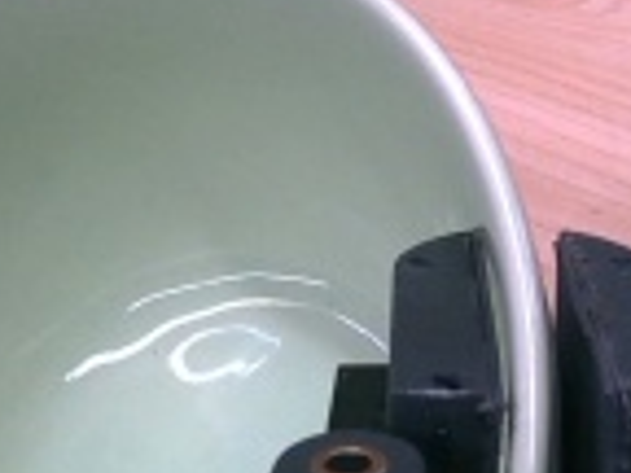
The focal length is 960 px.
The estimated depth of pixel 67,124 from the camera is 17.6 centimeters.
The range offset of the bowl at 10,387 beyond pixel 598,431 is 11.0 centimeters.
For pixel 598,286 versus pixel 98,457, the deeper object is pixel 98,457.
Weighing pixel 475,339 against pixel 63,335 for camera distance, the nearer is pixel 475,339.
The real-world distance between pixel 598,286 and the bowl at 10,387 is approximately 13.0 centimeters.
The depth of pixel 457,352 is 8.0 centimeters.
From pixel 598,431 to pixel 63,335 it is 13.2 centimeters.
